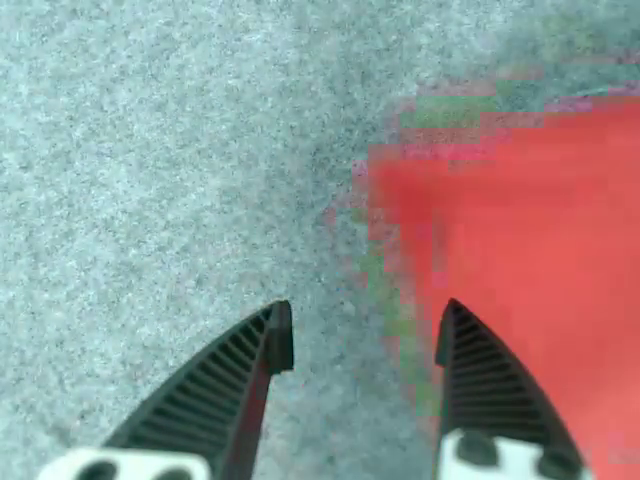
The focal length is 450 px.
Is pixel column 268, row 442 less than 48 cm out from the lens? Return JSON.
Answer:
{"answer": true}
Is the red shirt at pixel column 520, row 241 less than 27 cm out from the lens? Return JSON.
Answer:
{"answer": true}
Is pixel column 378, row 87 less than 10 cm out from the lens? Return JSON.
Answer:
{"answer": false}
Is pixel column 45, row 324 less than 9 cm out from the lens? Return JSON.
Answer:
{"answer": false}
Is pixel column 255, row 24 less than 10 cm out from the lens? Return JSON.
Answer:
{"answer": false}
